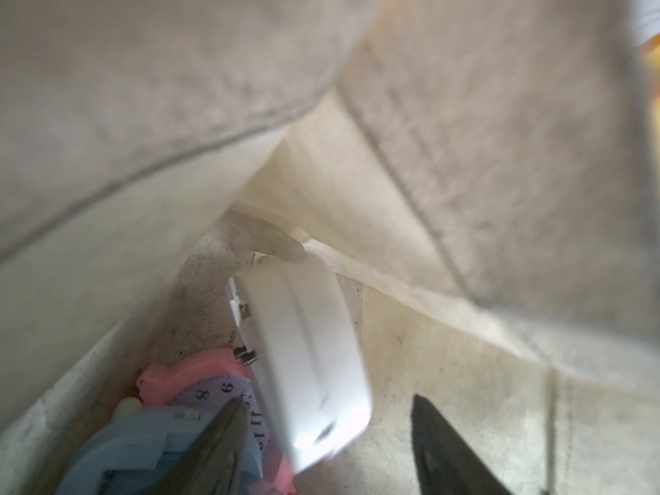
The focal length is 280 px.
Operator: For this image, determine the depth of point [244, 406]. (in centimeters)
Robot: Somewhere near 9.1 centimeters.
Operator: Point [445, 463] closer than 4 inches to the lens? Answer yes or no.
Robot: yes
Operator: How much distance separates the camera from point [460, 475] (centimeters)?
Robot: 6.1 centimeters.
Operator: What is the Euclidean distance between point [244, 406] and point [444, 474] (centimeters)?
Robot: About 6.1 centimeters apart.
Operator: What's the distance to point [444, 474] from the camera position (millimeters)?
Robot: 69 millimeters, roughly.
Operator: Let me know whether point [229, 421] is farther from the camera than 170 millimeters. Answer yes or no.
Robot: no
